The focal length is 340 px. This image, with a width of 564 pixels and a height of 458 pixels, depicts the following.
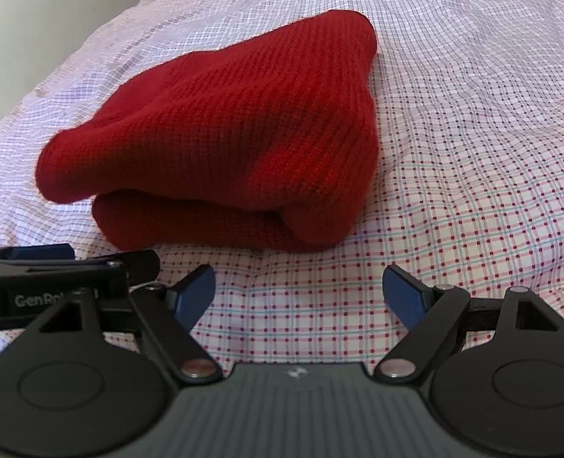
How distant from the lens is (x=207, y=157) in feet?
0.423

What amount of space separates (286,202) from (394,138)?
0.106m

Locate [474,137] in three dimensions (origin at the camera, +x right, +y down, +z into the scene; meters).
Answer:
(0.119, -0.055, 0.180)

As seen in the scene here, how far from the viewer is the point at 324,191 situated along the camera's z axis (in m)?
0.131

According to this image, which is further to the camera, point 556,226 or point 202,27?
point 202,27

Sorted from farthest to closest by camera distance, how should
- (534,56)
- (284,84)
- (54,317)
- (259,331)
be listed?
1. (534,56)
2. (259,331)
3. (284,84)
4. (54,317)

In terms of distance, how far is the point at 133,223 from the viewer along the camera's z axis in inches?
6.67

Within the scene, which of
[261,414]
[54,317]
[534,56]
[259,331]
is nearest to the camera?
[261,414]

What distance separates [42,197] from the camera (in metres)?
0.292

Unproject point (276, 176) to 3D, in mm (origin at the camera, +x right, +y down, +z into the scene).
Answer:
(-2, -20, 127)

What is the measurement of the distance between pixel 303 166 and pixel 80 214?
216mm

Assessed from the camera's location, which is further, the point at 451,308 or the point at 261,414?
the point at 451,308

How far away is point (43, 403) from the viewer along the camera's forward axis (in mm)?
43

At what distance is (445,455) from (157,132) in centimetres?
13.9

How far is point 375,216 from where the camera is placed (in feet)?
0.546

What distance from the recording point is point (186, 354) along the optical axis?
0.065 m

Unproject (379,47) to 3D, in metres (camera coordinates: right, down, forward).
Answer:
(0.093, -0.173, 0.283)

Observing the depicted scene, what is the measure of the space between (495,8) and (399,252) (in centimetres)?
37.8

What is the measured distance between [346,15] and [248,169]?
5.70 inches

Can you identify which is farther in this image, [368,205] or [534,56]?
[534,56]

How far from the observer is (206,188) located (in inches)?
5.47

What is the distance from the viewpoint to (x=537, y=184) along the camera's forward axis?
139 mm

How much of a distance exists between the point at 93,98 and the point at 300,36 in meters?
0.403
